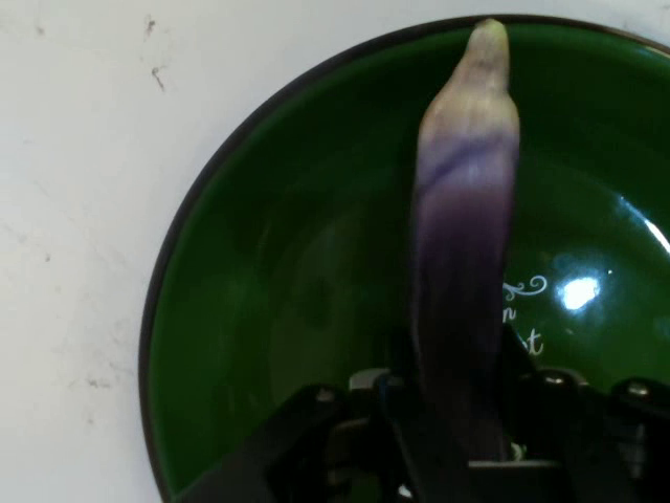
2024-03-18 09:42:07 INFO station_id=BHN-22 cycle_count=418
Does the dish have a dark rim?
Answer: Yes, it has a dark rim around its edge.
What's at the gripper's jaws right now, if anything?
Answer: A long purple item with a pale, tapered end, like an eggplant, is between the jaws.
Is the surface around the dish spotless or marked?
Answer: It's marked, with a few small dark specks and smudges.
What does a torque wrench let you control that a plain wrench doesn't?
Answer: It lets you tighten a fastener to a set torque.
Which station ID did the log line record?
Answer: The station ID is BHN-22.
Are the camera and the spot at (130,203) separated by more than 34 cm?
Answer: No
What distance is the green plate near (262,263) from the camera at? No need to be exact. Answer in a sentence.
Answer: The depth is 23 cm.
